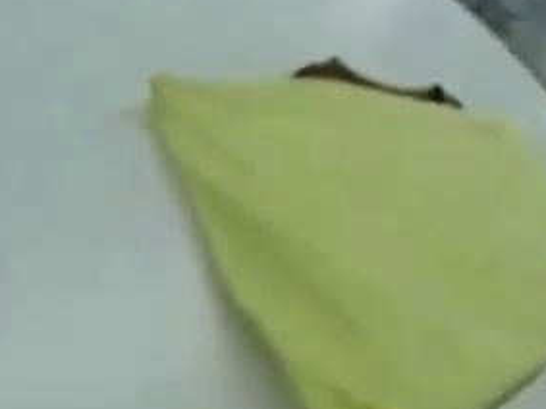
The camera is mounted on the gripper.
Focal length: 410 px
Q: Find the distance between the template located at column 369, row 80 and the camera. Use a full sentence.
A: The distance from the camera to the template located at column 369, row 80 comes out to 30 cm.
Q: Find the distance between the point at column 292, row 280 and the camera. Use a full sentence.
A: The distance from the camera to the point at column 292, row 280 comes out to 16 cm.
Q: Find the distance between the yellow garment located at column 381, row 234 and the camera. Use a full sentence.
A: The distance from the camera to the yellow garment located at column 381, row 234 comes out to 19 cm.
Q: Find the distance between the point at column 404, row 2 and the camera. Use a full sentence.
A: The distance from the camera to the point at column 404, row 2 comes out to 55 cm.
Q: Find the distance between the point at column 344, row 122 and the camera. Use a full sentence.
A: The distance from the camera to the point at column 344, row 122 comes out to 24 cm.
